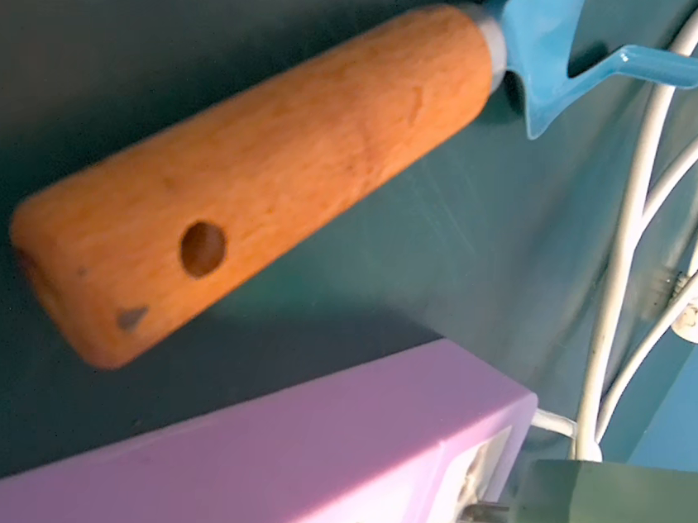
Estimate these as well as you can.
Is it the case that pixel (542, 282) lies farther from the camera than pixel (283, 83)? Yep
delta depth pixel (502, 412) vs pixel (79, 193)? (Unit: cm) 9.0
Pixel (653, 106) or pixel (483, 153), which one's closer? pixel (483, 153)
Depth to pixel (185, 311), please. (Unit: cm) 6.8
Find the distance between pixel (542, 282) and pixel (79, 193). (Unit: cm) 18.8
So how far is pixel (283, 83) from pixel (502, 412)? (Unit: cm) 10.4
Q: distance between pixel (185, 311) and pixel (653, 106)? (Unit: cm) 19.1
